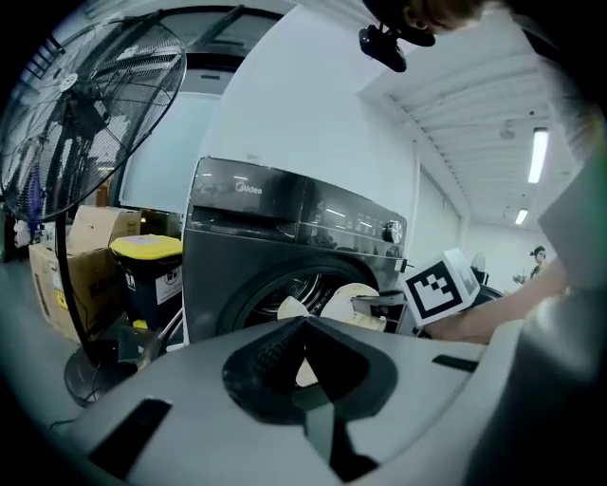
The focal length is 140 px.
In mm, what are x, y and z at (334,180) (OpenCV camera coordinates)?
(270, -544, 1123)

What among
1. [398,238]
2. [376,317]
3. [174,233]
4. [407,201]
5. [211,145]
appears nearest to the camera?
[376,317]

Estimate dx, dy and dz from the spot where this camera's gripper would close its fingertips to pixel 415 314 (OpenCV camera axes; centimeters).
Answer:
(12.1, 2.5, 1.8)

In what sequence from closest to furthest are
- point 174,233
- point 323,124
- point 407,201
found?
point 323,124, point 174,233, point 407,201

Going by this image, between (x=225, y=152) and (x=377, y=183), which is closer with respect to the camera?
(x=225, y=152)

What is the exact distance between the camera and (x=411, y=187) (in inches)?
60.89

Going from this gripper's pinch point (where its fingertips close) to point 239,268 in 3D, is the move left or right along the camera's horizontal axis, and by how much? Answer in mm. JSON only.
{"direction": "left", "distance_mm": 122}

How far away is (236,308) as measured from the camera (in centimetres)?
26.9

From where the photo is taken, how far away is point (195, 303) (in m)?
0.233

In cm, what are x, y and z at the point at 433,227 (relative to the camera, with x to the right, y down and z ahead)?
(255.3, -35.5, 218.3)

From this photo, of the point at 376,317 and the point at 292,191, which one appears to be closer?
the point at 376,317

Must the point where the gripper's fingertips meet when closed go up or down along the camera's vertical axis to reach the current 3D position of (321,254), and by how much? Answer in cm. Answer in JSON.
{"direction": "up", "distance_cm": 3.4}

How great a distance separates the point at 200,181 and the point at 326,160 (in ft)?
3.646

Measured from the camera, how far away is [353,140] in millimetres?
1126

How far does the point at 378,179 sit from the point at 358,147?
0.385 m

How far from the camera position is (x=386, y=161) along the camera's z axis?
4.306ft

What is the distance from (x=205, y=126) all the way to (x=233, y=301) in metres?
1.606

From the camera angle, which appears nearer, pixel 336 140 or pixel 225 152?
pixel 225 152

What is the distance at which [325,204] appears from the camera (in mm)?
282

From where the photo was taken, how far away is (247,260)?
249mm

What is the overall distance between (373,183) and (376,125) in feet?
2.356

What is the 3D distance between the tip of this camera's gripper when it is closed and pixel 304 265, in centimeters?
19.4

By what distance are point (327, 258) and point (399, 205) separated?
5.532 ft

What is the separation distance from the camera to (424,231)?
6.609 ft

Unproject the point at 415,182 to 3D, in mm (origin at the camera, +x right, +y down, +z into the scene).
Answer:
(1549, -858, 1553)

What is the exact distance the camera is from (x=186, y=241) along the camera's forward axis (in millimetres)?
214

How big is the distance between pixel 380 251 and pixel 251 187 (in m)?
0.349
